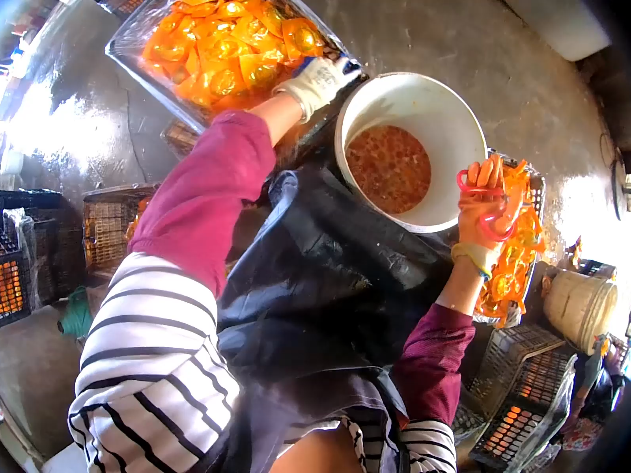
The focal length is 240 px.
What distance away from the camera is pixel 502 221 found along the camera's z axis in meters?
0.274

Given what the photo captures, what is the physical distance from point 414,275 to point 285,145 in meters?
0.325

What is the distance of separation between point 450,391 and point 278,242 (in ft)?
1.078

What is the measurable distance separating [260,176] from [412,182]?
0.542 meters

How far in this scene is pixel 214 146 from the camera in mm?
220

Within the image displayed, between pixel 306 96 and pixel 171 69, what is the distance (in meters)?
0.294

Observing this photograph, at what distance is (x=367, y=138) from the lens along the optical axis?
68.6cm

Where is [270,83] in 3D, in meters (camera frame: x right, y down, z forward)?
(-0.084, -0.303, 0.407)

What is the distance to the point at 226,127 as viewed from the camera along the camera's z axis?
9.23 inches

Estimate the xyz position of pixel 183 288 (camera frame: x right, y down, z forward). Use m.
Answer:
(-0.088, 0.036, 0.145)

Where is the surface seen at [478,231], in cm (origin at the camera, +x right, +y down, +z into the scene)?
(23.1, -0.5, 28.6)

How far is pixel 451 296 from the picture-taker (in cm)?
29.9

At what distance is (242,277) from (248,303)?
44 millimetres

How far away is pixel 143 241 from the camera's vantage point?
15.5 cm

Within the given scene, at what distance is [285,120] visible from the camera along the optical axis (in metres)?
0.325

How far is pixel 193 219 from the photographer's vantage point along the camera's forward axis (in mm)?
181

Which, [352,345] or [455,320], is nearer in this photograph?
[455,320]

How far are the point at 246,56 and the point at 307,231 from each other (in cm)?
34.7

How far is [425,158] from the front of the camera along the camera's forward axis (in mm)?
654
